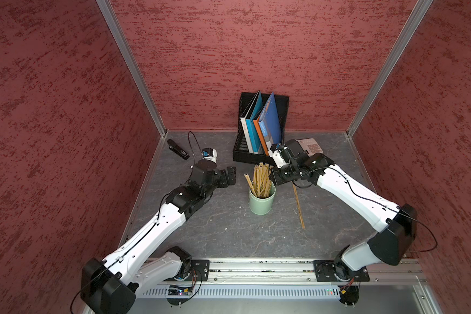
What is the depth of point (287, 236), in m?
0.845
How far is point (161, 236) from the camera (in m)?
0.473
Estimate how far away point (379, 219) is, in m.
0.435
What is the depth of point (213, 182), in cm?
64.7
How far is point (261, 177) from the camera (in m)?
0.824
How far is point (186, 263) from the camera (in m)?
0.662
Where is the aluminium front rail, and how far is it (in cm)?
(233, 271), 76.7 cm
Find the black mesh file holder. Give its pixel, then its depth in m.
(241, 151), 1.154 m
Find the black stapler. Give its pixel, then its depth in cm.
(172, 144), 111.2 cm
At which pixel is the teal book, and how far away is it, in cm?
(258, 106), 92.5 cm
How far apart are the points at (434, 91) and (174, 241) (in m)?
1.155
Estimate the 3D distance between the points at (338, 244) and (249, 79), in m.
0.852
